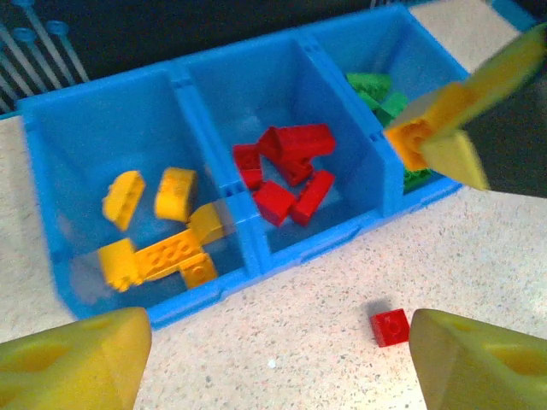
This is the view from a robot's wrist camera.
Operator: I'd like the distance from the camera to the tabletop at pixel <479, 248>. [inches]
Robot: 15.9 inches
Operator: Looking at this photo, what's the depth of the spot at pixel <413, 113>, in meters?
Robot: 0.194 meters
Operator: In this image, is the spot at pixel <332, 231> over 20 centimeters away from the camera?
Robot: Yes
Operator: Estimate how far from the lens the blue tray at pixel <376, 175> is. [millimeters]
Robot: 332 millimeters
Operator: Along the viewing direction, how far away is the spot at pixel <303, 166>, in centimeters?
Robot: 38.8 centimeters
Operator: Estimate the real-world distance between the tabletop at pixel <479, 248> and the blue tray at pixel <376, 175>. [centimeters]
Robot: 18.5 centimeters
